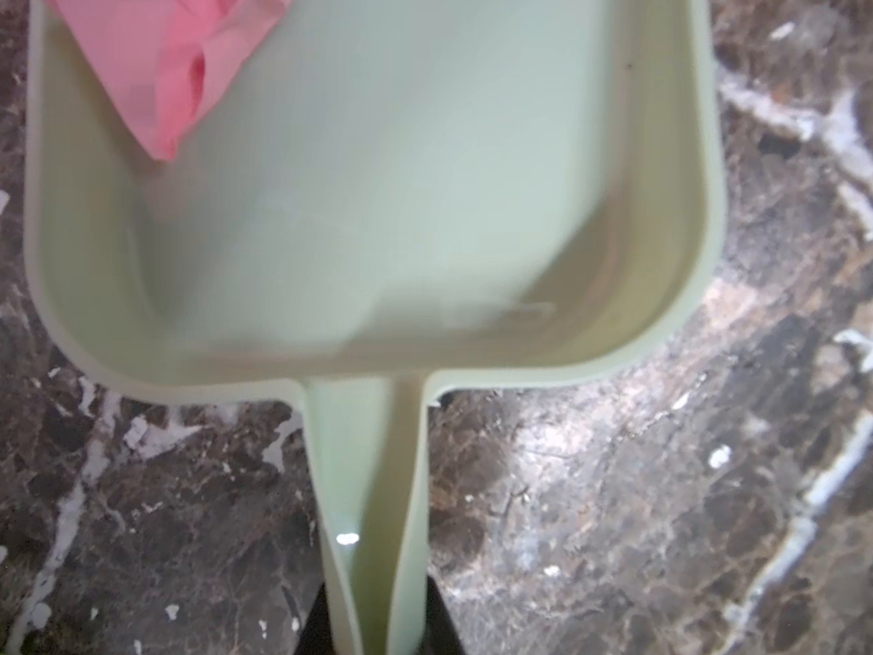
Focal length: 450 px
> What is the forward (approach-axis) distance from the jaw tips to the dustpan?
43 mm
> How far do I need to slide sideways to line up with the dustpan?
Right: 14 mm
